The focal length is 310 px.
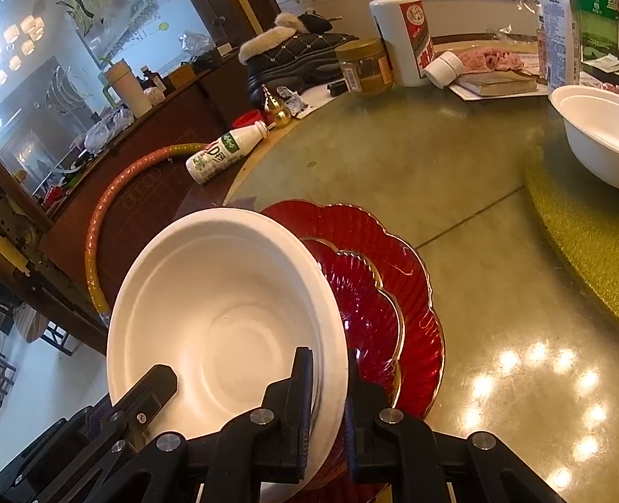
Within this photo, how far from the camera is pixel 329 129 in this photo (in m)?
0.414

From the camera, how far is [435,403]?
6.38 inches

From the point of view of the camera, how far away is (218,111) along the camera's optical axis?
123.0cm

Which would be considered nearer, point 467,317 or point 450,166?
point 467,317

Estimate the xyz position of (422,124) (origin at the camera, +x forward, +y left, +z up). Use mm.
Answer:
(354, -144, 168)

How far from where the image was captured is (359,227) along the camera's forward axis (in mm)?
174

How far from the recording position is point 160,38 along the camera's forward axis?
1.022 metres

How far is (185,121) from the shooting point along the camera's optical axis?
111.5 cm

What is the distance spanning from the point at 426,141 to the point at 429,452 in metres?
0.343

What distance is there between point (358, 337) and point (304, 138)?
334 mm

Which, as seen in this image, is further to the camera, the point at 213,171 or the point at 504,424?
the point at 213,171

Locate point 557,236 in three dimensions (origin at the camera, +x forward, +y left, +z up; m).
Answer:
(0.175, -0.186, 0.016)

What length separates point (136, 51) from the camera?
958mm

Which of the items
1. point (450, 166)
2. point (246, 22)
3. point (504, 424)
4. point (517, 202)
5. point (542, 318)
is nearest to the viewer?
point (504, 424)

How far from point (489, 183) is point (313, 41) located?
18.80 inches

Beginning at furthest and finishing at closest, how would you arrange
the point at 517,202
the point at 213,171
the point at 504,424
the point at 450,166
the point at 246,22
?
the point at 246,22
the point at 213,171
the point at 450,166
the point at 517,202
the point at 504,424

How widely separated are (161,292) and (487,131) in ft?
1.219

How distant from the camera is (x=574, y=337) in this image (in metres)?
0.143

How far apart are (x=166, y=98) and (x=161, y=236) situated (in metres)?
1.198

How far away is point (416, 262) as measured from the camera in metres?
0.139

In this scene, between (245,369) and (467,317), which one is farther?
(467,317)

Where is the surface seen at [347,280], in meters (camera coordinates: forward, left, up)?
(0.172, -0.022, -0.016)

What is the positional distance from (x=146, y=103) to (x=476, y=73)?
115.2 centimetres
